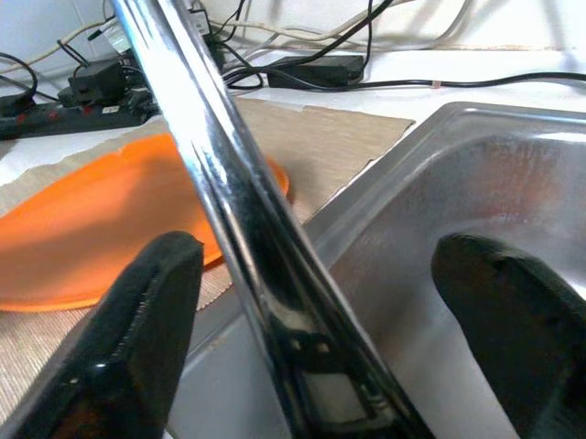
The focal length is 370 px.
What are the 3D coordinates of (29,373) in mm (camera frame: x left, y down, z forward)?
(126, 77, 174)

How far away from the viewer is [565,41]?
0.375m

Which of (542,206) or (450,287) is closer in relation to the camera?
(450,287)

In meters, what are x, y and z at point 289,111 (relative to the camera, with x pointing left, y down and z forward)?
(0.004, -0.127, 0.454)

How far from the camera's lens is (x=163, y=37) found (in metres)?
0.068

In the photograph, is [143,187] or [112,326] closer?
[112,326]

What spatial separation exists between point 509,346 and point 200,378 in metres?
0.133

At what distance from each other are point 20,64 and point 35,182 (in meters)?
0.379

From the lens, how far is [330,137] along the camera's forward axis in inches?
14.59

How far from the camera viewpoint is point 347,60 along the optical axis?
0.489 m

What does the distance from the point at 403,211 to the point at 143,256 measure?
0.244 meters

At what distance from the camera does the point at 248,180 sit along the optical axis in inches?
2.73

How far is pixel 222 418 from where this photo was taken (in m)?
0.149

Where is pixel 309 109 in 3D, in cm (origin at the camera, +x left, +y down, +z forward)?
(-1.9, -12.7, 44.7)

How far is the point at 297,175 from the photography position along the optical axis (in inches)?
12.39

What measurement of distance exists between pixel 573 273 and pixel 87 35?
2.751 ft

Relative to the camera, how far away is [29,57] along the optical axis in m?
0.641

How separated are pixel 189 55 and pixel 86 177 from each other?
335 millimetres

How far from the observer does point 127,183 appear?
33.2cm

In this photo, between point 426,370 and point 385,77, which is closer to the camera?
point 426,370

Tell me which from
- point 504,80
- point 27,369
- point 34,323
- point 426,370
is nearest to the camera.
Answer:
point 27,369

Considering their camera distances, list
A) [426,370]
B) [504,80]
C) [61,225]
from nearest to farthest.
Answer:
[61,225]
[426,370]
[504,80]

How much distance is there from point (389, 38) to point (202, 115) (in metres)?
0.485
